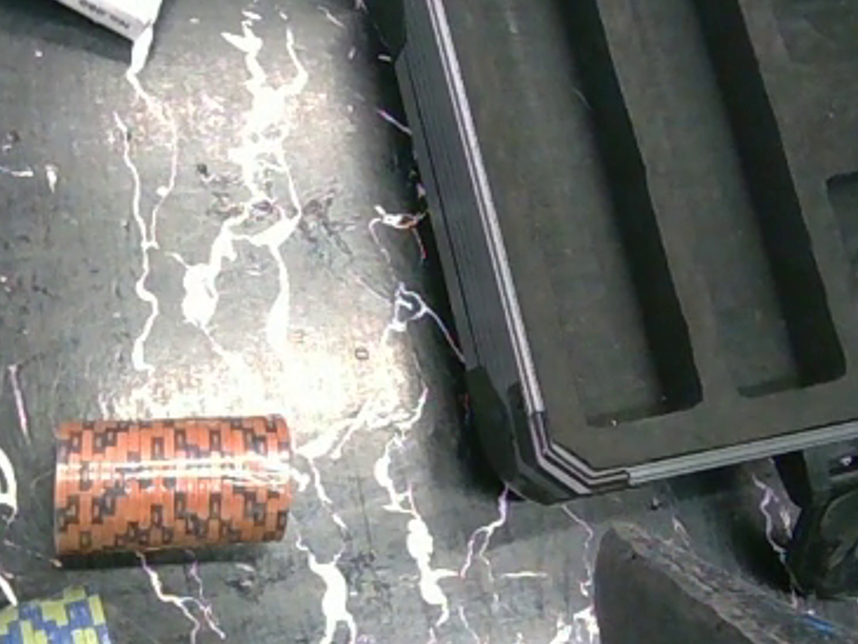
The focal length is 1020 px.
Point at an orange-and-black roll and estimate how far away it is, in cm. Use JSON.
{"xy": [168, 485], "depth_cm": 29.1}
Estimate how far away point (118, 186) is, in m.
0.34
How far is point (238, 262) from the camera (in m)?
0.35
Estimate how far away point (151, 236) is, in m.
0.34
